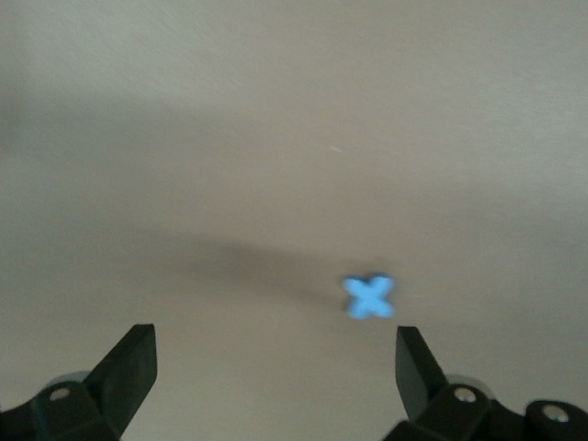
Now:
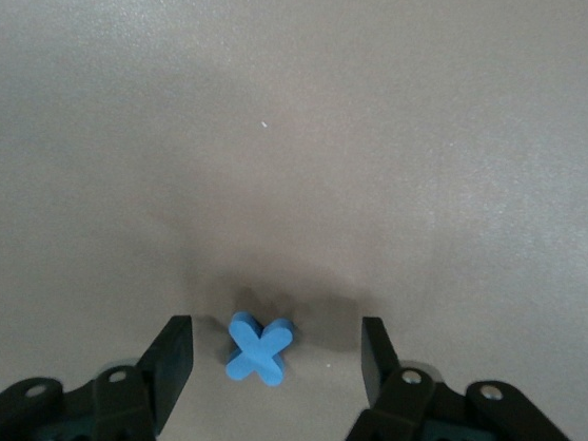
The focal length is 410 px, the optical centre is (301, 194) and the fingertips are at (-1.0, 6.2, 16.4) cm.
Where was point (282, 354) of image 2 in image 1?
[389, 296]
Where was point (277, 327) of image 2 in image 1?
[380, 278]
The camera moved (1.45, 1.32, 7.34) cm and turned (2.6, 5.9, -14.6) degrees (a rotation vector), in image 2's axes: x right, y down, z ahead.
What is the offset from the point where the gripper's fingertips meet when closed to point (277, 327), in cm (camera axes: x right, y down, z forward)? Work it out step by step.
In image 1: (380, 278)
Lens distortion: small
With the camera's turn undone = (380, 278) rotated by (-2.6, -5.9, 14.6) degrees = (312, 308)
Parallax in x = 312 − 277 = 35 px
Pixels from centre = 312 − 301 = 11 px
Depth = (focal length × move right − pixels from centre × move ahead) / parallax = (410 × 1.45 − 11 × 7.34) / 35 = (594.5 − 80.74) / 35 = 513.76 / 35 = 14.7 cm
Right of the camera = (x − centre x) × depth / focal length = (277 − 301) × 14.7 / 410 = -0.9 cm
Down from the camera = (y − centre y) × depth / focal length = (327 − 194) × 14.7 / 410 = 4.8 cm
From the fingertips = (right, down, depth) − fingertips = (-0.9, 4.8, 14.7) − (-1.0, 6.2, 16.4) = (0.1, -1.4, -1.7) cm
Would the fingertips close on that exact spot? maybe
